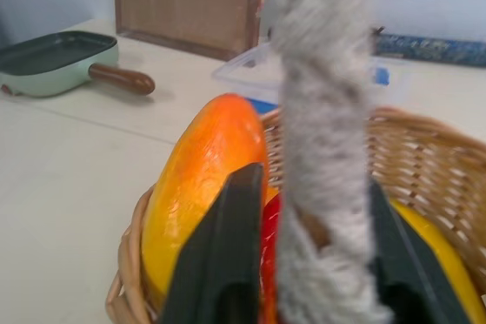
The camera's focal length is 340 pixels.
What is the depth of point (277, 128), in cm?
21.2
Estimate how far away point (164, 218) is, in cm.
12.7
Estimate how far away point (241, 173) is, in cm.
9.3
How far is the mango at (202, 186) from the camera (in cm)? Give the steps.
Actual size ~ 7.8 cm
Edges: (141, 251), (262, 126)
Size in pixels = sqrt((262 - 141)**2 + (251 - 126)**2) = 174 px
Depth = focal length * actual size / size in pixels = 340 * 7.8 / 174 = 15.2 cm
